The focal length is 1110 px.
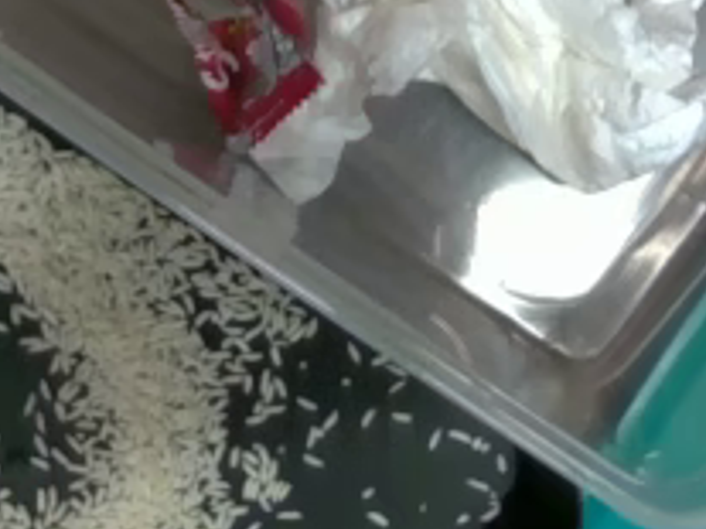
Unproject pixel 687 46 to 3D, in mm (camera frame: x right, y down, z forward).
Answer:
(84, -55, 274)

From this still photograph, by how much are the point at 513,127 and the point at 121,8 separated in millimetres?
112

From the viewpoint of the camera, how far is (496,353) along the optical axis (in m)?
0.301

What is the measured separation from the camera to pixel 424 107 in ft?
0.997

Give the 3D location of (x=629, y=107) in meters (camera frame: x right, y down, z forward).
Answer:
(0.068, -0.039, 0.272)

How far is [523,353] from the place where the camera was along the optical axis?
1.019 ft

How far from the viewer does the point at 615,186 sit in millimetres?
287

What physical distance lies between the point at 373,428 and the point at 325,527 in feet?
0.105

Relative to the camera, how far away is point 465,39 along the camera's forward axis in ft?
0.874

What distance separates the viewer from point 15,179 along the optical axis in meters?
0.311

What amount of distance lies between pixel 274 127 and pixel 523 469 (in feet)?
0.400

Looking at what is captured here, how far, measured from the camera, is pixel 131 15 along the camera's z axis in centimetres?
30.2

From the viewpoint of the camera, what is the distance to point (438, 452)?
0.321m

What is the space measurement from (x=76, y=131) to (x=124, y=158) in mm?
10

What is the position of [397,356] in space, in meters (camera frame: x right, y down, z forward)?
(0.009, 0.018, 0.219)

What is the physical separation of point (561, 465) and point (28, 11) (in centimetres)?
18.4

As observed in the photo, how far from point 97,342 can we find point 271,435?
5.6cm

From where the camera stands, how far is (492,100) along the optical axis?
0.278 metres
